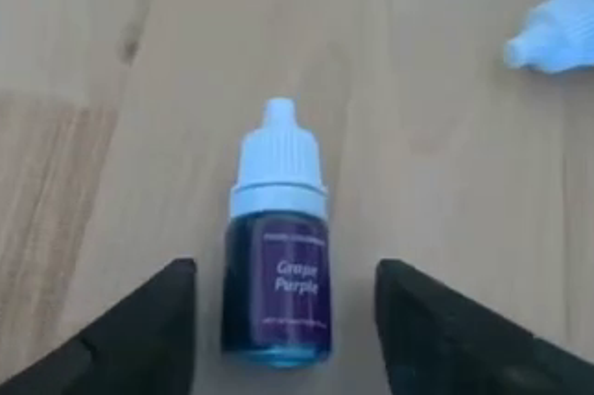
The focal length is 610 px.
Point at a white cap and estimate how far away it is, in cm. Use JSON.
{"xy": [281, 185], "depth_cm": 10.4}
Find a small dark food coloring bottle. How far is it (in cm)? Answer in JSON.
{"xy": [277, 290], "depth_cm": 9.7}
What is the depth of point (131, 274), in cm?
11.4
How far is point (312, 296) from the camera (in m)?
0.098
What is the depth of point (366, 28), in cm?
13.6
